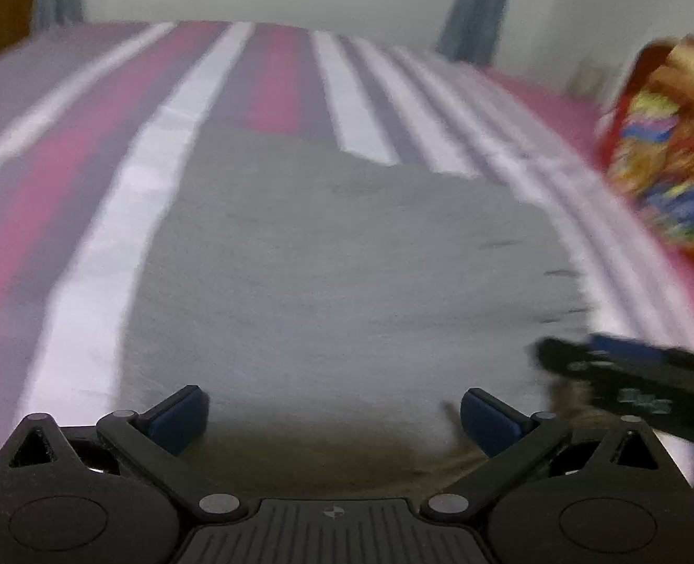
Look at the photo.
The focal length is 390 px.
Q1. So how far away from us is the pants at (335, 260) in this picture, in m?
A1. 0.252 m

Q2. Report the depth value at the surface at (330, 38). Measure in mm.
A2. 757 mm

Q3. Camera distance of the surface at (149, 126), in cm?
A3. 32.7 cm

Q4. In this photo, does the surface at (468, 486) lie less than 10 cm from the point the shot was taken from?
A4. yes

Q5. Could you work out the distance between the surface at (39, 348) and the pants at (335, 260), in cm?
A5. 19.1 cm

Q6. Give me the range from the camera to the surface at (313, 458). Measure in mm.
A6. 160 mm

